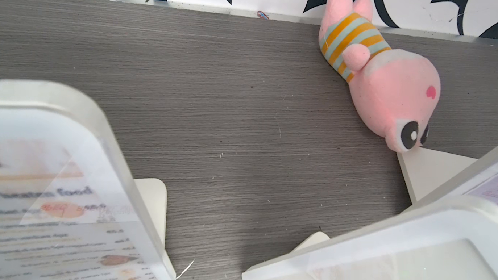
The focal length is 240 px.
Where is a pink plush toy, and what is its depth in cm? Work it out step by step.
Location: (392, 78)
Opposite edges: (323, 15), (427, 124)
Apparent size = sqrt((427 - 323)^2 + (124 - 15)^2) = 151 px
Real size ≈ 18.3 cm
Depth = focal length * real size / apparent size = 240 * 18.3 / 151 = 29.1 cm
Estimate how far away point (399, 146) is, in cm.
28.3
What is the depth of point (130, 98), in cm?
29.3
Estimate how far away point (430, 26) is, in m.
0.47
